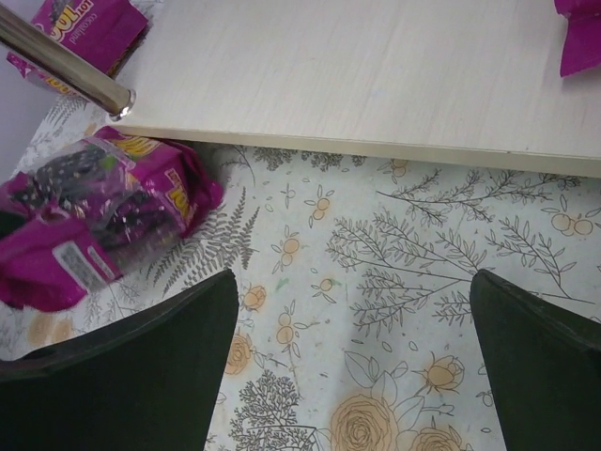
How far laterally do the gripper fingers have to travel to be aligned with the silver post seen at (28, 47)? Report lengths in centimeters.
Left: 22.0 cm
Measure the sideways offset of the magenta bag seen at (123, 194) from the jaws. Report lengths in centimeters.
Left: 16.5 cm
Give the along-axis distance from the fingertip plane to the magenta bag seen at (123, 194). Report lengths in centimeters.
Approx. 12.3 cm
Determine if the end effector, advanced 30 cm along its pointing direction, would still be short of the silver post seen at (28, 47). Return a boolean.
False
